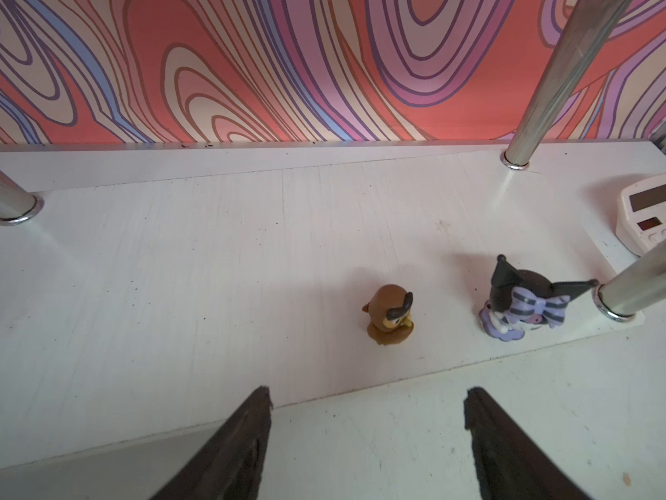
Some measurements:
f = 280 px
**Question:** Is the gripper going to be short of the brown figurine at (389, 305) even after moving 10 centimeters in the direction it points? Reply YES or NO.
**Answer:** NO.

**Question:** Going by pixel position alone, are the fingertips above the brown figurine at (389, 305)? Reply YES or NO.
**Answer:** NO.

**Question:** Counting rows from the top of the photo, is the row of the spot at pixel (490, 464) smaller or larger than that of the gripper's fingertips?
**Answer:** Larger.

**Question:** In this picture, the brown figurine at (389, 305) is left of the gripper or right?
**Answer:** Right.

